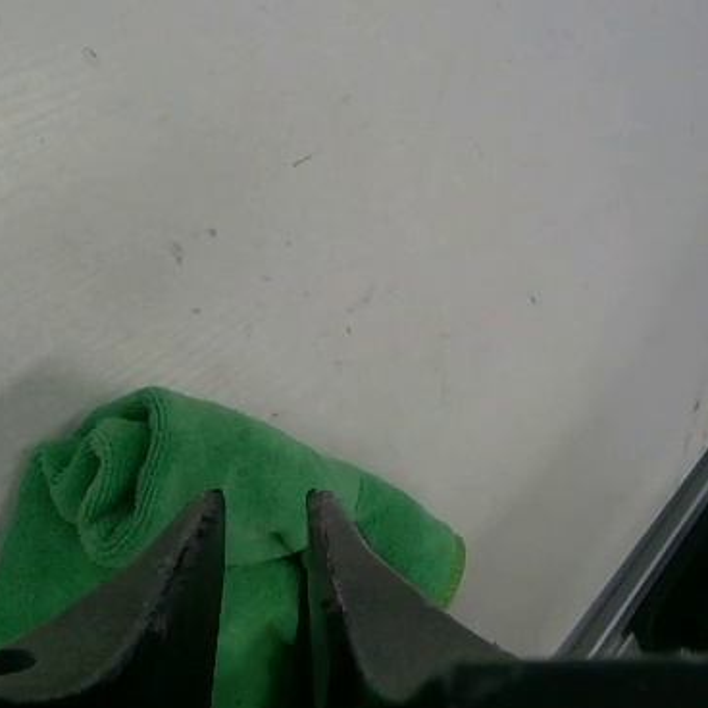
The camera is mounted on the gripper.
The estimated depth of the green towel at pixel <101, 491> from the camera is 21.5 centimetres.
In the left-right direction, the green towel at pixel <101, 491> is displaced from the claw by 5.1 centimetres to the left.
